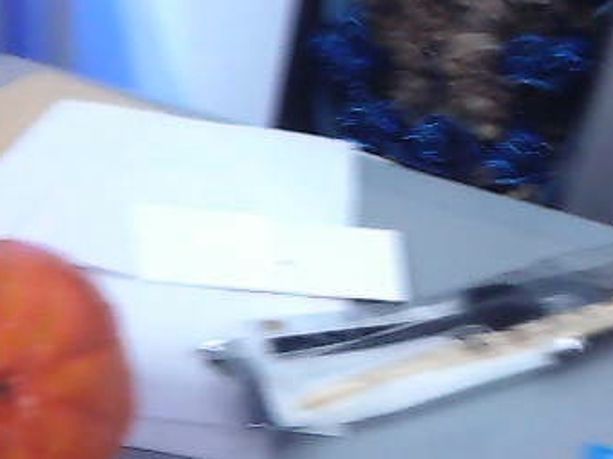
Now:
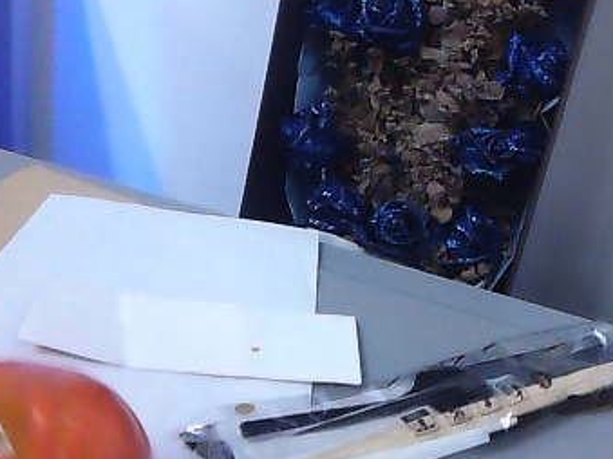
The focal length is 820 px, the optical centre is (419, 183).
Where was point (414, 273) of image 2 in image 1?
[460, 188]
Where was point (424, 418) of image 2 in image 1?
[474, 336]
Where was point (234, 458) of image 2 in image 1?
[259, 376]
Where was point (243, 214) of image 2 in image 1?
[268, 125]
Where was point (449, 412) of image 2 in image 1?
[503, 331]
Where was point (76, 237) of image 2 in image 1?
[87, 143]
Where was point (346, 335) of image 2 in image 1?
[385, 249]
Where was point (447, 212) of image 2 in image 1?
[490, 128]
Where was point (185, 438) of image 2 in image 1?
[205, 354]
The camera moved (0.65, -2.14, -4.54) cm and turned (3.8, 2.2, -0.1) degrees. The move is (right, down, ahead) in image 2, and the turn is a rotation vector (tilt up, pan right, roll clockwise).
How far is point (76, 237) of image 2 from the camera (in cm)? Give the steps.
Same point in image 1: (87, 143)
Lens distortion: small
With the camera's turn undone = (87, 143) rotated by (-3.8, -2.2, 0.1) degrees = (50, 197)
Disparity in y = 197 − 237 = -40 px
Pixels from centre = 197 − 183 = 14 px
Depth = (focal length × move down − pixels from centre × move ahead) ÷ disparity = (820 × (-2.14) − 14 × (-4.54)) ÷ (-40) = (-1754.8 − (-63.56)) ÷ (-40) = -1691.24 ÷ (-40) = 42.3 cm
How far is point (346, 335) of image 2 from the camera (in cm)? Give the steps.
Same point in image 1: (385, 249)
Lens distortion: small
With the camera's turn undone = (385, 249) rotated by (-3.8, -2.2, 0.1) degrees = (353, 304)
Disparity in y = 304 − 335 = -31 px
Pixels from centre = 304 − 183 = 121 px
Depth = (focal length × move down − pixels from centre × move ahead) ÷ disparity = (820 × (-2.14) − 121 × (-4.54)) ÷ (-31) = (-1754.8 − (-549.34)) ÷ (-31) = -1205.46 ÷ (-31) = 38.9 cm
